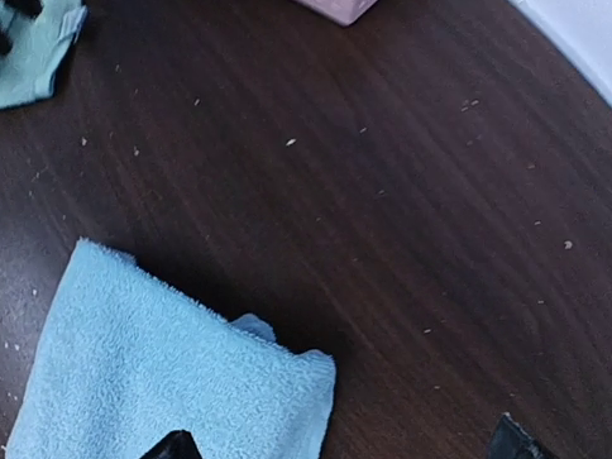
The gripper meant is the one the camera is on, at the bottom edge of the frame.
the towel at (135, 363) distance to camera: 0.212 meters
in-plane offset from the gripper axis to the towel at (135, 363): 0.115 meters to the left, 0.067 meters down
